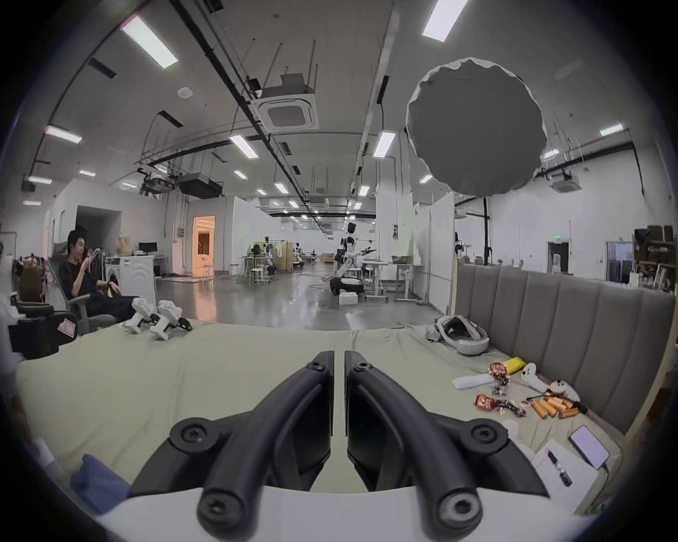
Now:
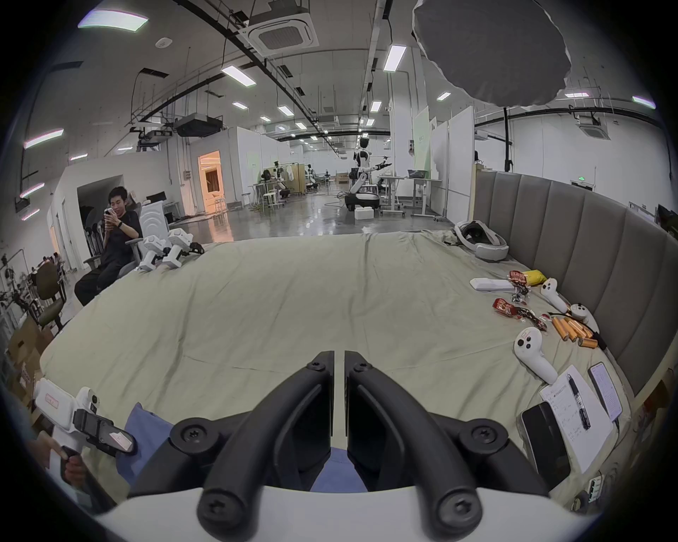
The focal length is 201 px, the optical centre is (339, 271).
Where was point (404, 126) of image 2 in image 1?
[389, 210]
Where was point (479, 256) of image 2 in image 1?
[460, 352]
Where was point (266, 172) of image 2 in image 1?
[256, 246]
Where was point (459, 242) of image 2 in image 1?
[441, 338]
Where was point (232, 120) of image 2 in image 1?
[231, 188]
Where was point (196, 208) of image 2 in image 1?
[184, 268]
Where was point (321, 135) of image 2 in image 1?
[311, 215]
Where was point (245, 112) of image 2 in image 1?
[244, 182]
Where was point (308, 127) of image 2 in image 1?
[300, 206]
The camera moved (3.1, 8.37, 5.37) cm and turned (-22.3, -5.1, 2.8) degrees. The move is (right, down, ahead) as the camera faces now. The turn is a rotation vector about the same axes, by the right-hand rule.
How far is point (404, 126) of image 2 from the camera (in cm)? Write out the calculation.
In image 1: (389, 210)
Lens distortion: too large to triangulate
Depth: about 452.2 cm
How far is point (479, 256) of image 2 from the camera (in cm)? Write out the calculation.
In image 1: (460, 352)
Lens distortion: too large to triangulate
Depth: about 63.5 cm
